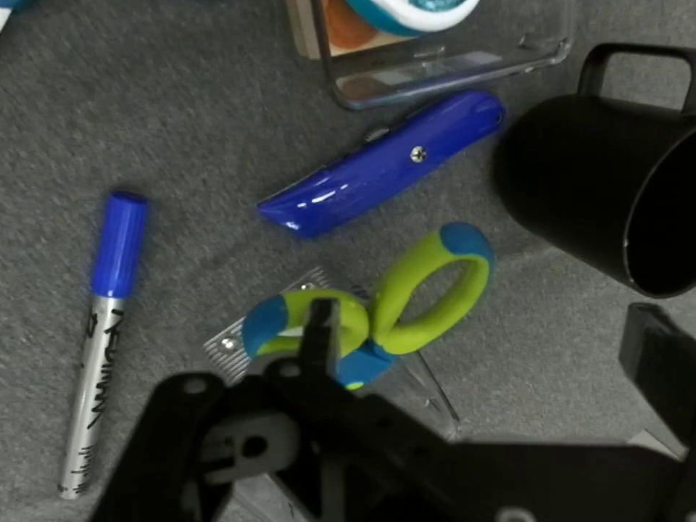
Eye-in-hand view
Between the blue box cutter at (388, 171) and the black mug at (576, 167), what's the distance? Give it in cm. 9.0 cm
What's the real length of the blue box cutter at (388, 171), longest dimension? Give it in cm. 13.1 cm
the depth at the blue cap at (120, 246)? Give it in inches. 9.0 in
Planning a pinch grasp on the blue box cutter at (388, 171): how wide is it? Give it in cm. 3.0 cm
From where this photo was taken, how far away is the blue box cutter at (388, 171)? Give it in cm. 26.6 cm
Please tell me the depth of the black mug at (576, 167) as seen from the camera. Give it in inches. 9.8 in
